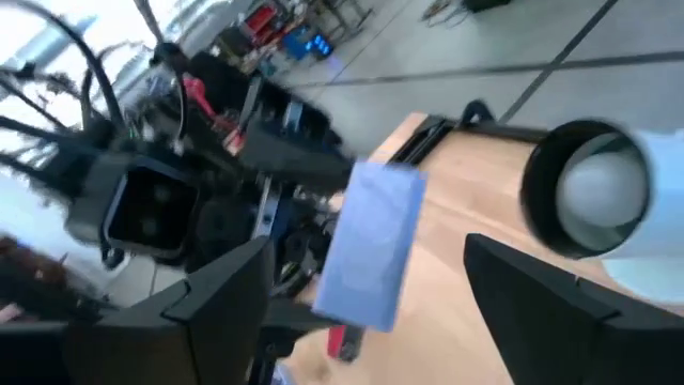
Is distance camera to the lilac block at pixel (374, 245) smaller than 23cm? yes
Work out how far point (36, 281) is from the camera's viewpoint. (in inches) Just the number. 21.7
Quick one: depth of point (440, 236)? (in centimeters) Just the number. 55.1
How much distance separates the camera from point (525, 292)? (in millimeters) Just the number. 78
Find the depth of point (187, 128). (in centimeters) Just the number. 19.2
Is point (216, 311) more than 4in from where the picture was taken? no
